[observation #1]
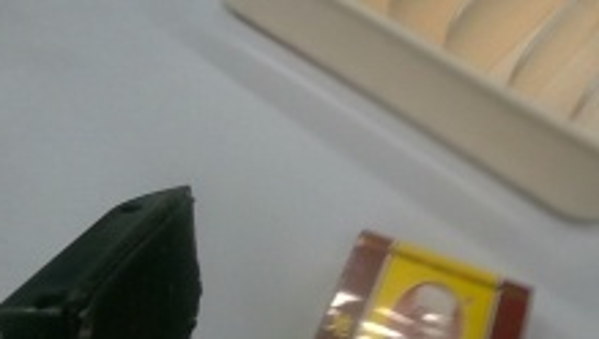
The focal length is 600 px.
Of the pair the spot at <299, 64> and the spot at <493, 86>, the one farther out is the spot at <299, 64>.
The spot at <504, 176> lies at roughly nine inches from the camera.
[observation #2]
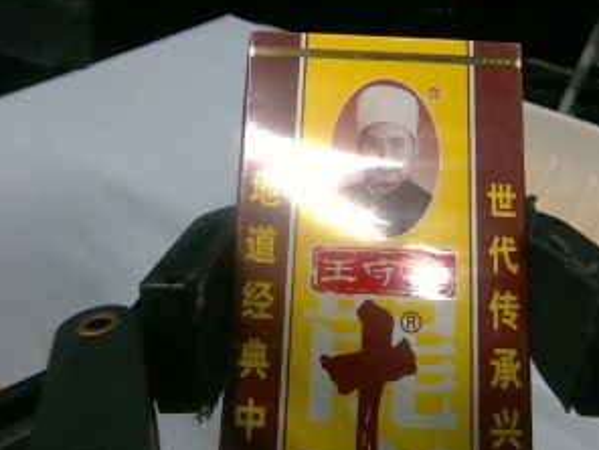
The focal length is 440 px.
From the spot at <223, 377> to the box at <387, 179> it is two inches.
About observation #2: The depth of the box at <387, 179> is three inches.
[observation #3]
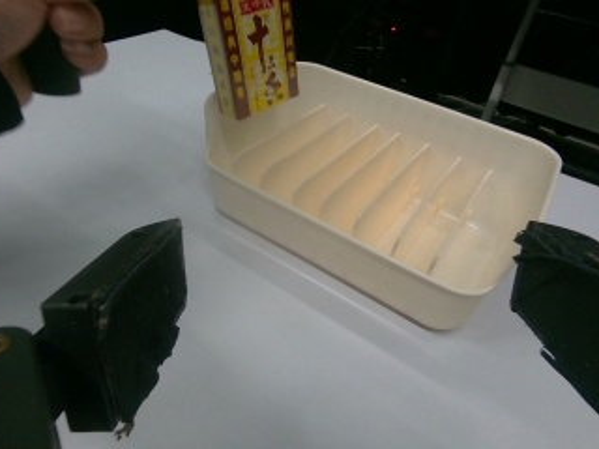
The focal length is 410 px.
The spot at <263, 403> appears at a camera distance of nine inches.
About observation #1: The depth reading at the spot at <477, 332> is seven inches.
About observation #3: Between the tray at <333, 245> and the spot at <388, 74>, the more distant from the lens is the spot at <388, 74>.
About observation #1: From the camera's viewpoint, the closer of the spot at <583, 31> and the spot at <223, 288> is the spot at <223, 288>.
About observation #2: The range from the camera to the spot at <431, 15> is sixty-six inches.
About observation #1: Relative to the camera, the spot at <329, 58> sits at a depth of ten inches.
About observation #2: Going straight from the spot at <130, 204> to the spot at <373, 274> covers thirteen inches.
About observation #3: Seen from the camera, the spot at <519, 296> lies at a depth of three inches.
